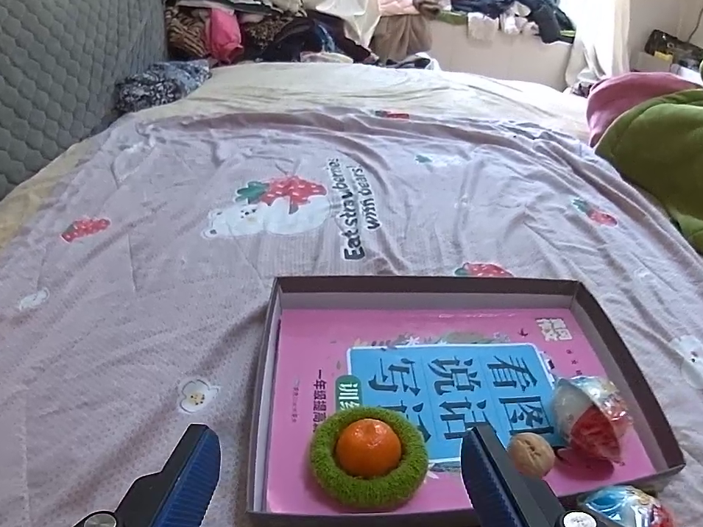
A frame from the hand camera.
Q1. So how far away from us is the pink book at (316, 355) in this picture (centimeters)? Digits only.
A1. 36.7

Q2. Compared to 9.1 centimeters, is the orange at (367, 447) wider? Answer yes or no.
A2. no

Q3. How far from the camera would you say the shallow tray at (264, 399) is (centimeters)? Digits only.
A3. 31.5

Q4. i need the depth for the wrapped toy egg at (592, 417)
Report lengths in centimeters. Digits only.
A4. 26.5

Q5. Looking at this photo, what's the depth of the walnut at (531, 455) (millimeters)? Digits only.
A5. 264

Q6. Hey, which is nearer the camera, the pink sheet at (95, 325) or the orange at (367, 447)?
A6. orange

